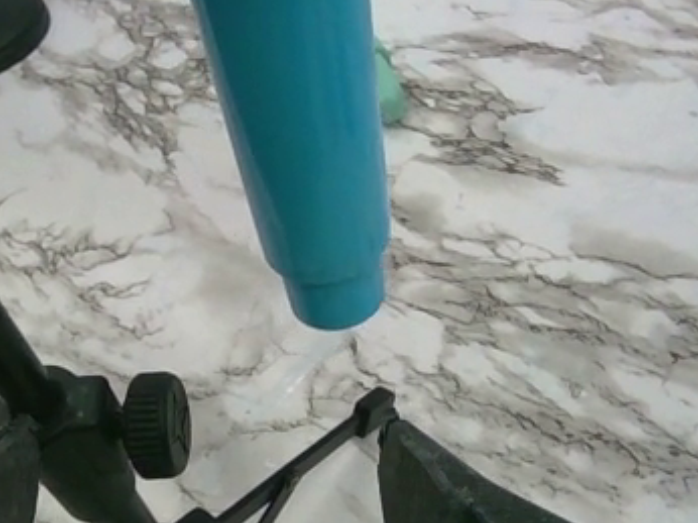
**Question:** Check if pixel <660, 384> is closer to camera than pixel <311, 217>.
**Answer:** no

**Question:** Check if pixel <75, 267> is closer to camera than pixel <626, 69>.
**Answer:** yes

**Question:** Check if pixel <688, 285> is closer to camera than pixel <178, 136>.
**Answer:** yes

